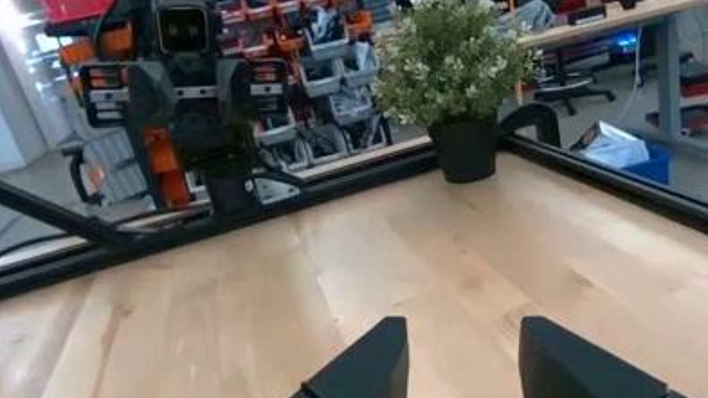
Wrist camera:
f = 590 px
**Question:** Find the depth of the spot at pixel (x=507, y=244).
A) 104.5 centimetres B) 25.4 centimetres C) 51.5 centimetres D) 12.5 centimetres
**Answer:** C

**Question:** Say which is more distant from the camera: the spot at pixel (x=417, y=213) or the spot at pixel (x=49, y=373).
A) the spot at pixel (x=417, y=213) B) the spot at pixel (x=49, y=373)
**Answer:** A

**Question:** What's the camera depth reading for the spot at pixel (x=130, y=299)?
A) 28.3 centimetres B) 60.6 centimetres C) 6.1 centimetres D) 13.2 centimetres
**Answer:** B

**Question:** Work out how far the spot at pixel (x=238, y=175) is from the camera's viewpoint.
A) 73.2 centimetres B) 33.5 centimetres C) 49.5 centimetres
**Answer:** A

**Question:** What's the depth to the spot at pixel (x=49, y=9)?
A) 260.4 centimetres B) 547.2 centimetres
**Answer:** A

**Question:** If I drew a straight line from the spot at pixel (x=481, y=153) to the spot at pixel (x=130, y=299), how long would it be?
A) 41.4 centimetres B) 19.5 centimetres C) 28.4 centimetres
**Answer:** A

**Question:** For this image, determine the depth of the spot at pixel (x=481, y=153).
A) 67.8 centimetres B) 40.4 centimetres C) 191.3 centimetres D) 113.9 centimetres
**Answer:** A

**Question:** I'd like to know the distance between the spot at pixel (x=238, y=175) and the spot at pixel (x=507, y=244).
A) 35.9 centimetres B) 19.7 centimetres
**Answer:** A

